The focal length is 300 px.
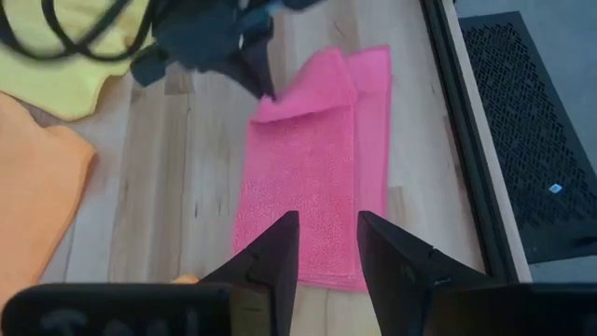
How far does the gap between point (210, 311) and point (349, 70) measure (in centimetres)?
39.4

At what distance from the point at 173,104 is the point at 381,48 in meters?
0.28

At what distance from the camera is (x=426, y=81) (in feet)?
1.28

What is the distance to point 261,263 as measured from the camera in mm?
66

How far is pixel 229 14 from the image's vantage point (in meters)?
0.19

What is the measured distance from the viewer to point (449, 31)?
0.39 meters

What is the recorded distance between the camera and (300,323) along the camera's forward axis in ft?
1.00

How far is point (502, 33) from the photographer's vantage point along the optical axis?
2.428 ft

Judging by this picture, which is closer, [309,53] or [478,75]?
[309,53]

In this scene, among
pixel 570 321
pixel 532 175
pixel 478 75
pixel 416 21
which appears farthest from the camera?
pixel 478 75

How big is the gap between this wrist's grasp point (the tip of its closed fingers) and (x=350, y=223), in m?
0.23

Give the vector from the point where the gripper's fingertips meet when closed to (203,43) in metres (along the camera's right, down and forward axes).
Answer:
(-0.074, -0.103, 0.091)

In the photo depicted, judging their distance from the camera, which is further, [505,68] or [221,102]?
[505,68]

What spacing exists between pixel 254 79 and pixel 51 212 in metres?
0.28

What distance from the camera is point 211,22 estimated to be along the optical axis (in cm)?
18.9

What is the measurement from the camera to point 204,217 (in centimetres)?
34.0

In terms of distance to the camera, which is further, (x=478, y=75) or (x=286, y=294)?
(x=478, y=75)

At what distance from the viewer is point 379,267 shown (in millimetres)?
83

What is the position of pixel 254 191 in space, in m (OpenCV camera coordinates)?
(-0.052, 0.025, 0.348)

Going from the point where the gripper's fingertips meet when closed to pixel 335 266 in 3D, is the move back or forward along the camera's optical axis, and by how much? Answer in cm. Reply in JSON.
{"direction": "forward", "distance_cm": 21.1}

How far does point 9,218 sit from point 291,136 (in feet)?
1.09

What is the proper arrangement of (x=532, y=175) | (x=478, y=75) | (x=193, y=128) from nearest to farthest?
(x=193, y=128), (x=532, y=175), (x=478, y=75)

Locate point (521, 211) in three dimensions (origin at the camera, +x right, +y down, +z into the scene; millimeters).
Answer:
(442, 82, 597)

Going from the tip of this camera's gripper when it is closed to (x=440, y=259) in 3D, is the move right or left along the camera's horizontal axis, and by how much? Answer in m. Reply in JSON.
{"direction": "right", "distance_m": 0.022}

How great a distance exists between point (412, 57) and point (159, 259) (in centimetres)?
39.8

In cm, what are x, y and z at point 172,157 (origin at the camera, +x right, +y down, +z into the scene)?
(-15.3, -1.6, 36.3)

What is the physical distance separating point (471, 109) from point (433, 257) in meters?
0.35
